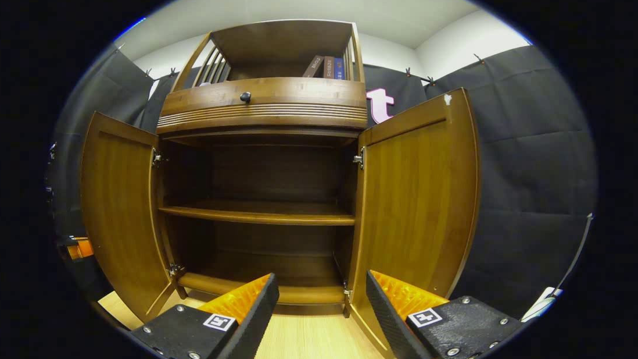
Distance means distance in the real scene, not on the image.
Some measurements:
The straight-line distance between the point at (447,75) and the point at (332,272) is 163.0cm.
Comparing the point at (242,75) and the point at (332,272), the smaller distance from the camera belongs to the point at (332,272).
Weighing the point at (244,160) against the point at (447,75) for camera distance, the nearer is the point at (244,160).
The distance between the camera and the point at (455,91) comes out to 14.5cm.
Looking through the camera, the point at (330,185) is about 80.9cm away.
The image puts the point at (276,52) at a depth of 70.9cm.
